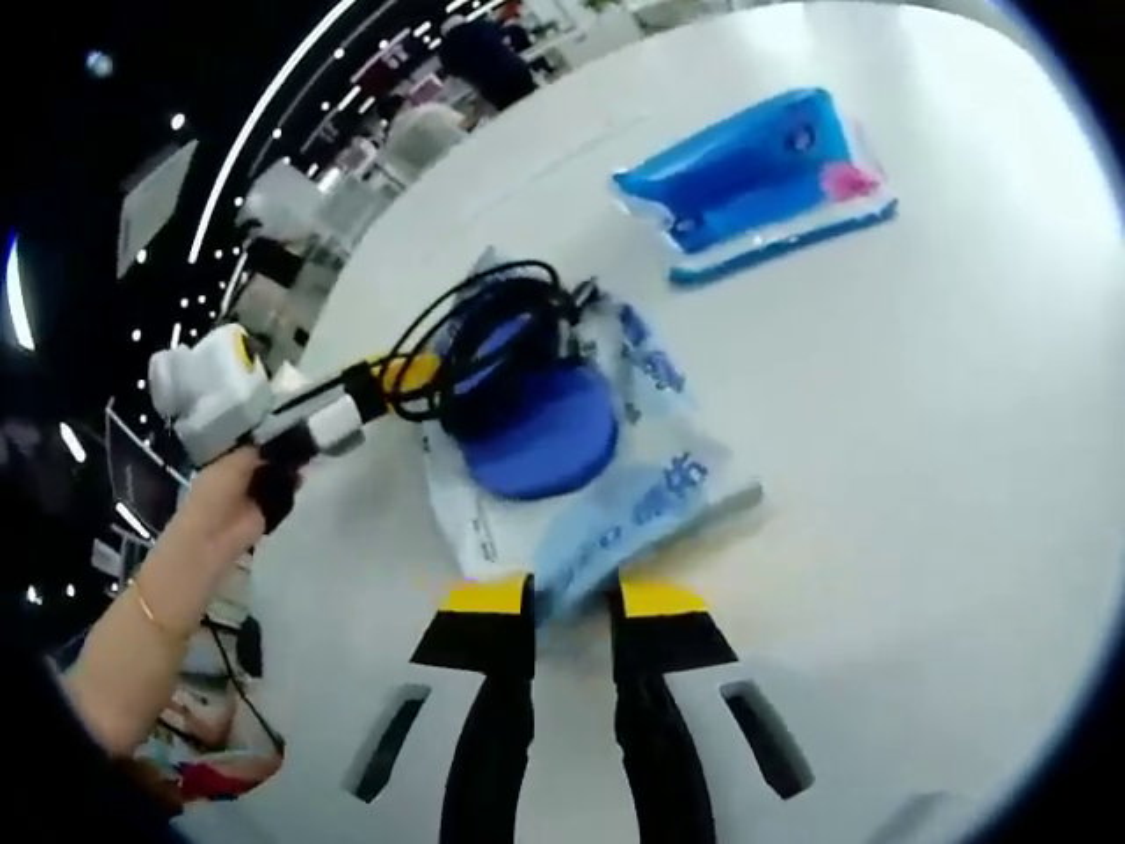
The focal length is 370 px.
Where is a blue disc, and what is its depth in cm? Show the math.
Location: (556, 443)
Edge pixels: (492, 493), (608, 383)
Size in the image = √((608 - 492)² + (493 - 383)²) = 160 px
True size ≈ 6.7 cm
Distance = focal length × true size / size in the image = 370 × 6.7 / 160 = 15.5 cm
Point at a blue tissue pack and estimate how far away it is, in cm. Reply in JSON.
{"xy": [776, 180], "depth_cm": 13.8}
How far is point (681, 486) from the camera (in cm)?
10.4
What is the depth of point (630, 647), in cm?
7.2
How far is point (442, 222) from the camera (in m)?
0.415
